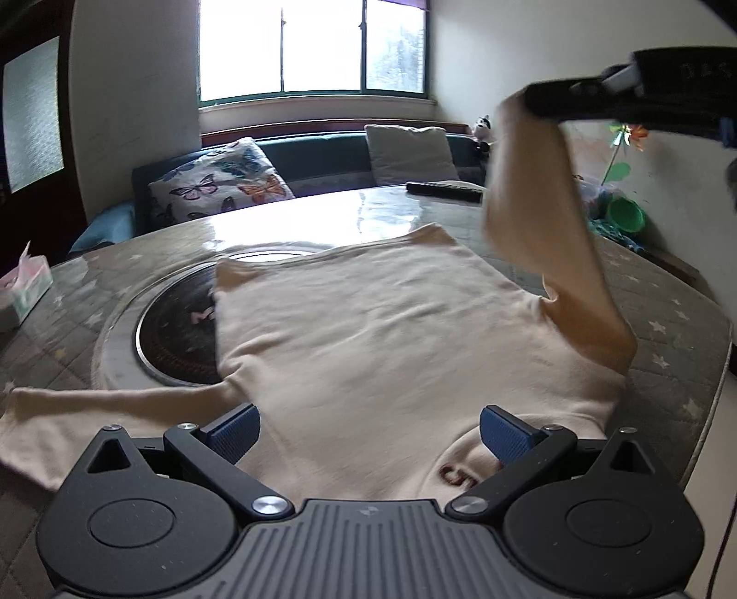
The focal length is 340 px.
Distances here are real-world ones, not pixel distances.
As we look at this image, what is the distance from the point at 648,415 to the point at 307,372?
0.845ft

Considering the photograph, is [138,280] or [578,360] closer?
[578,360]

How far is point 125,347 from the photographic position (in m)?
0.26

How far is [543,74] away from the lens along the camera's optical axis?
63.72 inches

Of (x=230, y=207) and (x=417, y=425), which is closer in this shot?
(x=417, y=425)

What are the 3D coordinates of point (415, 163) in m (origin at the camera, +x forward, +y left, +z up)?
(1.930, -0.279, 0.973)

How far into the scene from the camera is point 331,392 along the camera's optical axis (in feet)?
0.68

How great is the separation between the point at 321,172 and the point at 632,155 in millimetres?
1832

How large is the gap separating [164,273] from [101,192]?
5.605ft

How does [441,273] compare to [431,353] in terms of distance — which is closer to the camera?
[431,353]

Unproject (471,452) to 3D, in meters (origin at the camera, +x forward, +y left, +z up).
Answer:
(0.164, -0.053, -0.067)

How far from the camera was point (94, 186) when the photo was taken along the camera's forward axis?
1.32 metres

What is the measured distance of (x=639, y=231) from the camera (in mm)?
1415

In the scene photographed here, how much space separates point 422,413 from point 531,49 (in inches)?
102.47

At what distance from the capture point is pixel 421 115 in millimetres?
2661

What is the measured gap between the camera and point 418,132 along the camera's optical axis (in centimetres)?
188.8

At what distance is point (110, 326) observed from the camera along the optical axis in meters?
0.28
